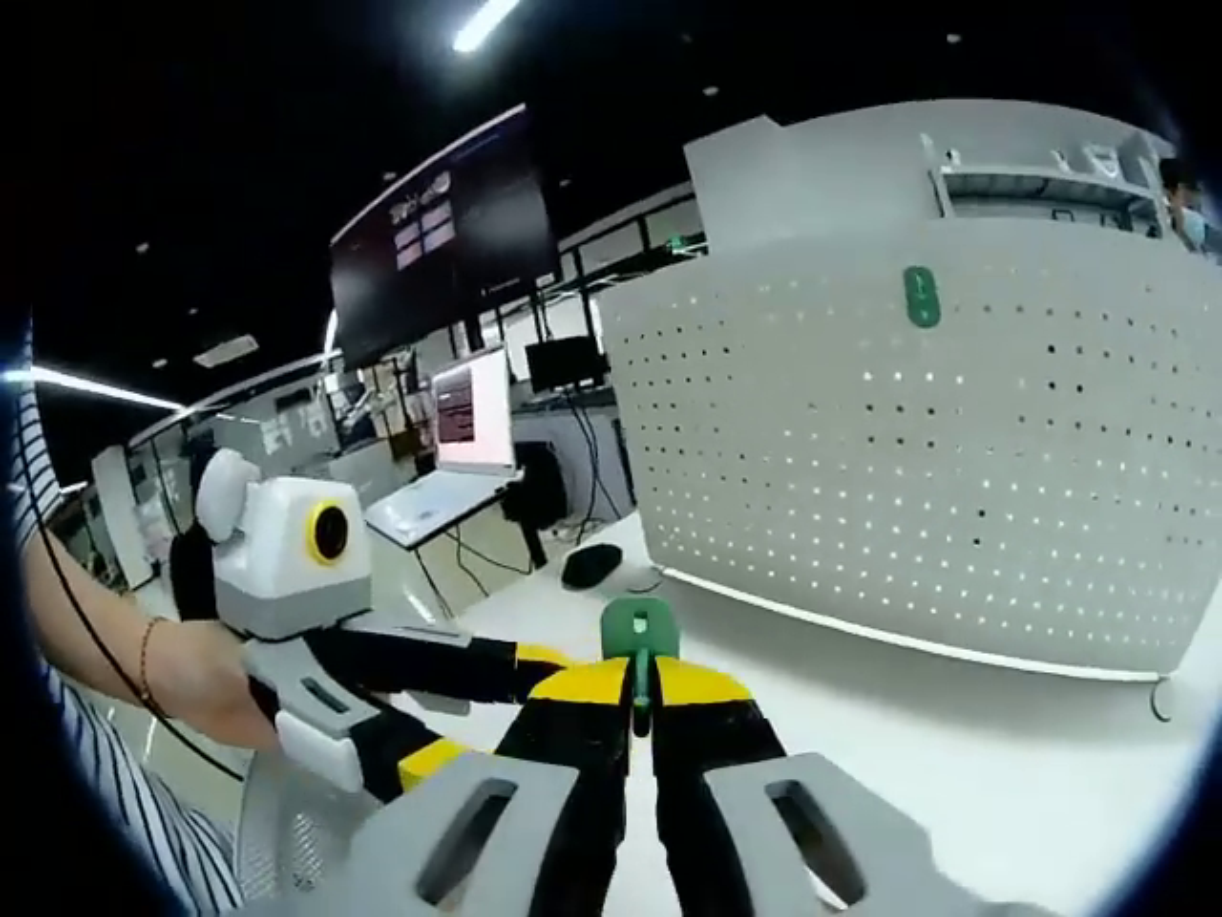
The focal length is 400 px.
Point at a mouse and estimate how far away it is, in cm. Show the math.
Position in the image: (587, 564)
Edges: (562, 574), (621, 559)
Size in pixels = sqrt((621 - 562)^2 + (574 - 559)^2) = 61 px
Actual size: about 8.9 cm
Depth = focal length * actual size / size in pixels = 400 * 8.9 / 61 = 58.4 cm
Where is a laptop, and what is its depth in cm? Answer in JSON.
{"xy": [472, 438], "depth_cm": 77.5}
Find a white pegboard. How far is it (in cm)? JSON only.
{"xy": [982, 482], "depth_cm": 22.2}
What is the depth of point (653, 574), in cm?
54.0
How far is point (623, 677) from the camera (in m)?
0.091
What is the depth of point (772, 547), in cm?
39.4
